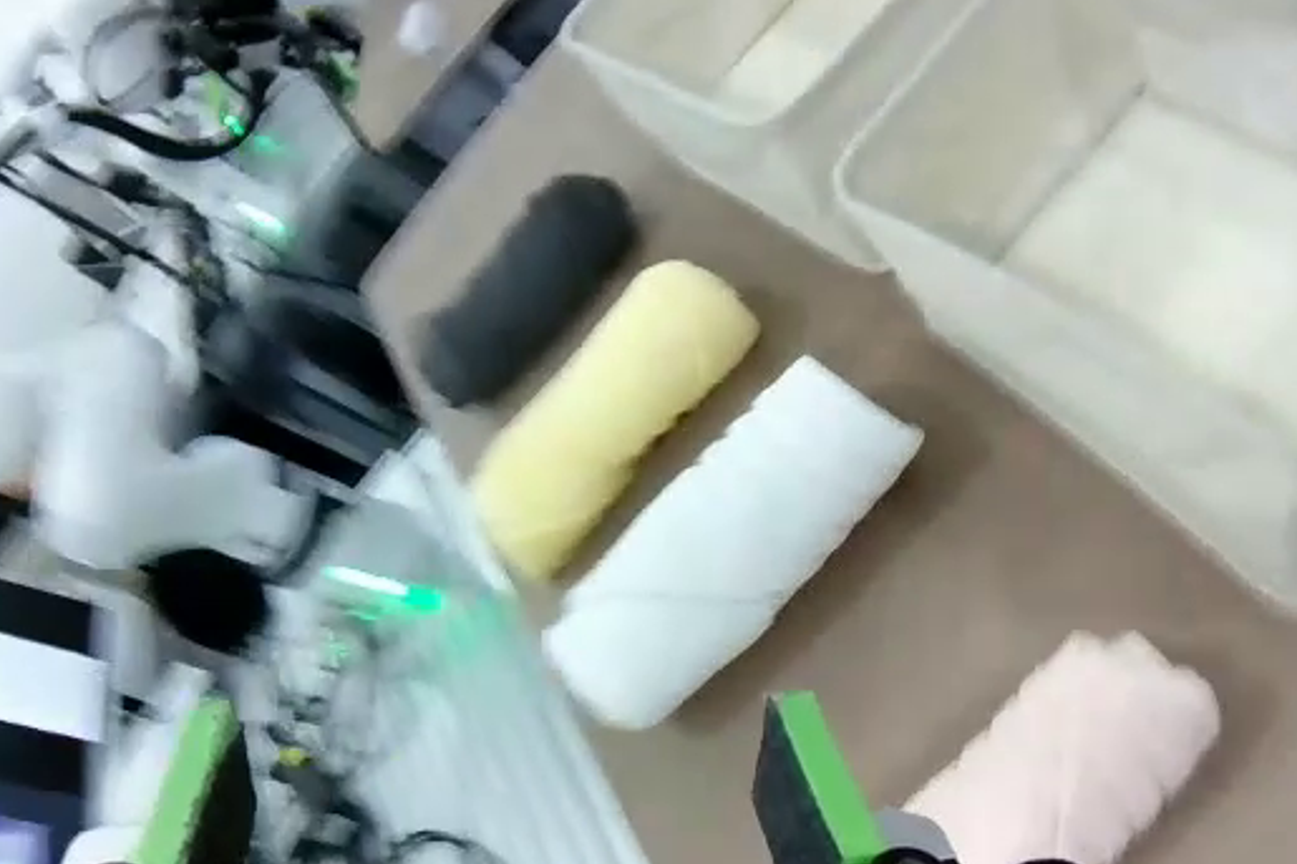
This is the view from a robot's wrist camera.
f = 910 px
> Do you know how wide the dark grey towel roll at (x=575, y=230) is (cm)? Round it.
8 cm
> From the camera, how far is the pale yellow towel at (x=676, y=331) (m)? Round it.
0.53 m
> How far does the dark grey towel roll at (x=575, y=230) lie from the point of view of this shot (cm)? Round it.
67 cm
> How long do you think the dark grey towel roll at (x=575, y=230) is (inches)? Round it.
8 in
